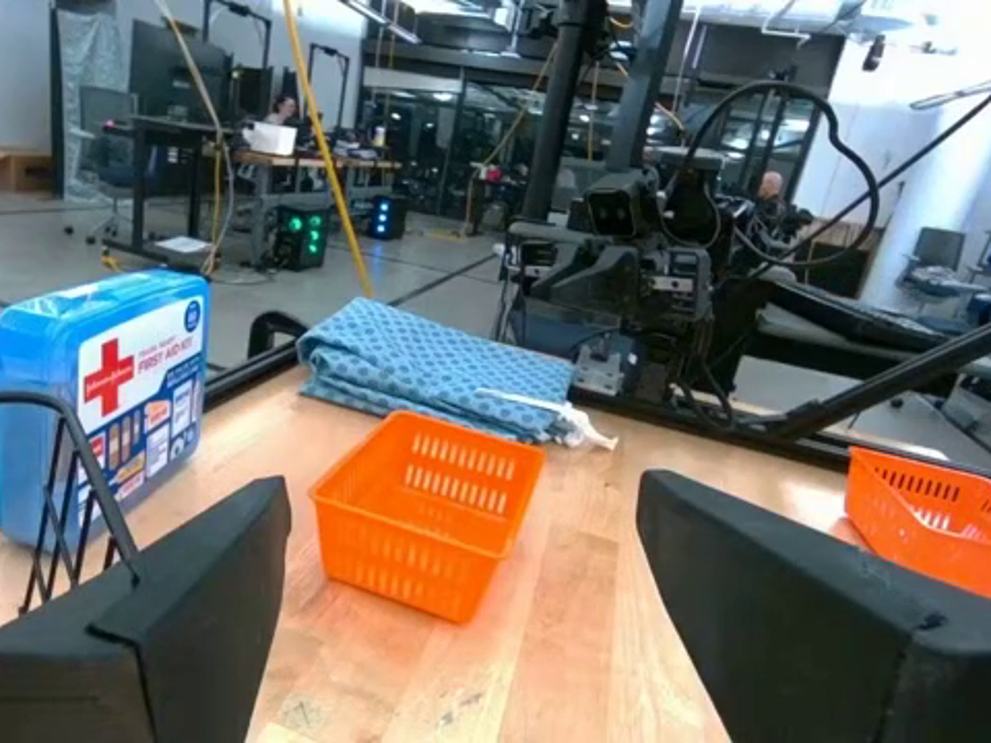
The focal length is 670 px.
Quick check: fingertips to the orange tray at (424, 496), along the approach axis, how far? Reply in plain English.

340 mm.

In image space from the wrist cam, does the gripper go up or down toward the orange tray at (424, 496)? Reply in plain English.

Camera frame says down.

